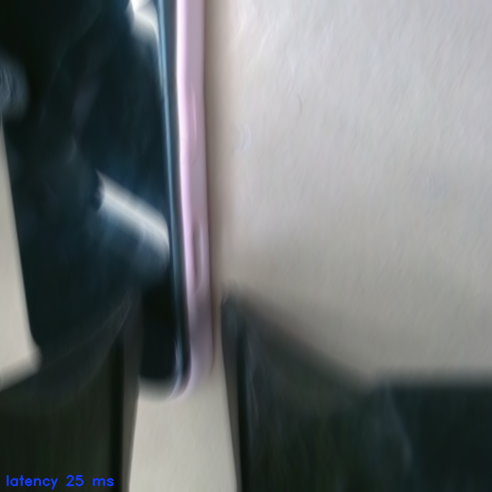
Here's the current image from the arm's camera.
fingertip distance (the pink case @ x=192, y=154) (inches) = 1.9
